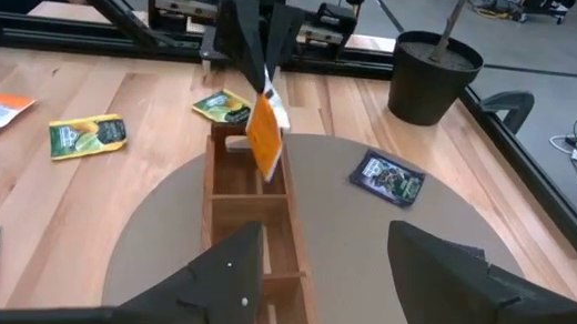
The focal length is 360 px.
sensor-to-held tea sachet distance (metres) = 0.285
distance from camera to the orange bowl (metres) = No orange bowl in this image
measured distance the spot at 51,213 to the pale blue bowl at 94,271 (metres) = Pale blue bowl not visible
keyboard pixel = Not in the image
